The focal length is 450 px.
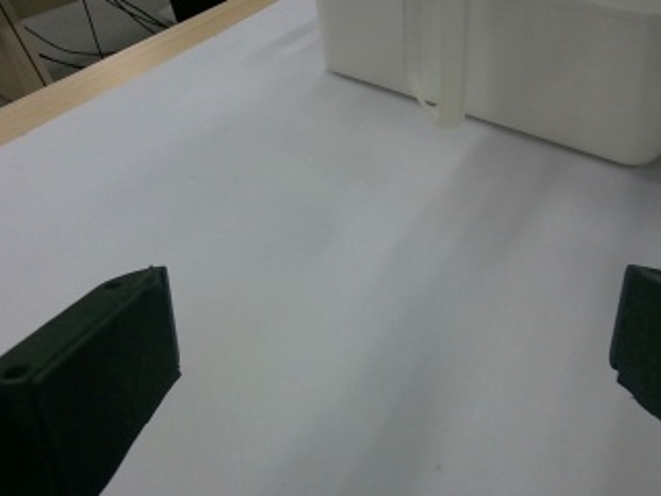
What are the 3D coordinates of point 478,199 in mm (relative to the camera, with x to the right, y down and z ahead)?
(93, -30, 277)

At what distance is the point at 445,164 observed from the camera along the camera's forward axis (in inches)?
11.84

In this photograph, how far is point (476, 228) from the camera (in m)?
0.260

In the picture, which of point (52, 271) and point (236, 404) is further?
point (52, 271)

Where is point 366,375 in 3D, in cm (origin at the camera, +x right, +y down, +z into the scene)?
(1.7, 5.8, 20.3)

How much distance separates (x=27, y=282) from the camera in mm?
246

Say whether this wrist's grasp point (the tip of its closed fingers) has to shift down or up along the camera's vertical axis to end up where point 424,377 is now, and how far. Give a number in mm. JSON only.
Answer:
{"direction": "down", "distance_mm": 51}

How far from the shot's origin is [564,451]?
176 mm

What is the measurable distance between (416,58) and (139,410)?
1.005 ft

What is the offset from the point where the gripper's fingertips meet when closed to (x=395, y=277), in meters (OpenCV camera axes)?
(0.019, 0.009, 0.127)

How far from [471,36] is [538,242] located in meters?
0.141

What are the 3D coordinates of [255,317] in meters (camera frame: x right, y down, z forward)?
(-0.037, 0.035, 0.226)

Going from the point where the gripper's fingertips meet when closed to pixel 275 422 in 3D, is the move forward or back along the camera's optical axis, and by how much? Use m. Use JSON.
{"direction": "forward", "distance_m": 0.077}

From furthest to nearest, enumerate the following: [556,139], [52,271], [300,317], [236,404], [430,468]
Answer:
1. [556,139]
2. [52,271]
3. [300,317]
4. [236,404]
5. [430,468]

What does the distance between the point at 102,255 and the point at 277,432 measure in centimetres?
14.6

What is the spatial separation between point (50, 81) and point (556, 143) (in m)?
1.624

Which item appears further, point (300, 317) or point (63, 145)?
point (63, 145)

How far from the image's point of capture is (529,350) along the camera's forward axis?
0.680ft

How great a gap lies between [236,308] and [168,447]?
7.0 centimetres

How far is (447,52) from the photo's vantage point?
30.1 centimetres

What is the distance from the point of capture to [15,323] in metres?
0.228

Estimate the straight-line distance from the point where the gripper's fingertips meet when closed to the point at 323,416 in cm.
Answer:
10.3

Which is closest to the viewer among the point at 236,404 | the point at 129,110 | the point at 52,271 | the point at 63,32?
the point at 236,404

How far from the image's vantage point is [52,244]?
26.4 centimetres

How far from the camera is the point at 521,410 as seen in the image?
7.42 inches

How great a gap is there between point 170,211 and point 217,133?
3.33 inches
